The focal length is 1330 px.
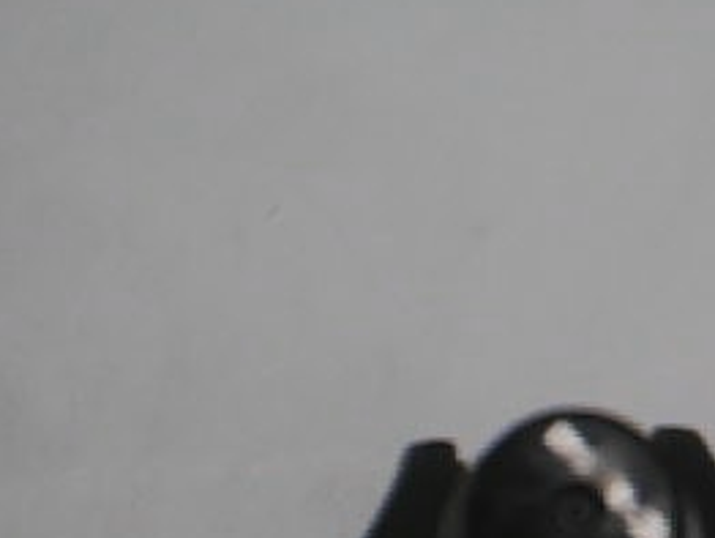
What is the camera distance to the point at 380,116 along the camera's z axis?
40.9 cm

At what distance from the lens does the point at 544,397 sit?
0.324 metres

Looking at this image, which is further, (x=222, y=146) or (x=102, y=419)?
(x=222, y=146)

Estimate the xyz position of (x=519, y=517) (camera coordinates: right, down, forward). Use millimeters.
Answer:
(11, 17, 90)

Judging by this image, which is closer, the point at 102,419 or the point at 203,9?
the point at 102,419

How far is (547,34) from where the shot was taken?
0.405 meters

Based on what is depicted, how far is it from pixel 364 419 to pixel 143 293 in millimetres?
91

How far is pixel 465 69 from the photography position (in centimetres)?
40.9

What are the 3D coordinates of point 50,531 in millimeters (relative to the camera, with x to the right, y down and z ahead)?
(-75, 64, 355)

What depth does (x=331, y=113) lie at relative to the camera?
1.374 ft

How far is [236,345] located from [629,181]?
0.376 ft

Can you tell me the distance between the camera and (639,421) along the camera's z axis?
310 millimetres

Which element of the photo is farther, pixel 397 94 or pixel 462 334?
pixel 397 94

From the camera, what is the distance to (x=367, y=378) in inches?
13.66

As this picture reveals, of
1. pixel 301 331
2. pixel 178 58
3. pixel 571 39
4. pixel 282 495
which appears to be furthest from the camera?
pixel 178 58

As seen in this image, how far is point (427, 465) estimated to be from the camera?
11.0 centimetres

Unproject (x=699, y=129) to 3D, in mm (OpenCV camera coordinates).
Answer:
(94, -38, 357)

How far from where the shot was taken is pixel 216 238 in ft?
1.313

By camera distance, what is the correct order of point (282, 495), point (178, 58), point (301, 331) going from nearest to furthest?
point (282, 495)
point (301, 331)
point (178, 58)

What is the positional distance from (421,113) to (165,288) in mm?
90

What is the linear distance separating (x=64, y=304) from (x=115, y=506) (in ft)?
0.258

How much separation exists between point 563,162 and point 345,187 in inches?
2.61
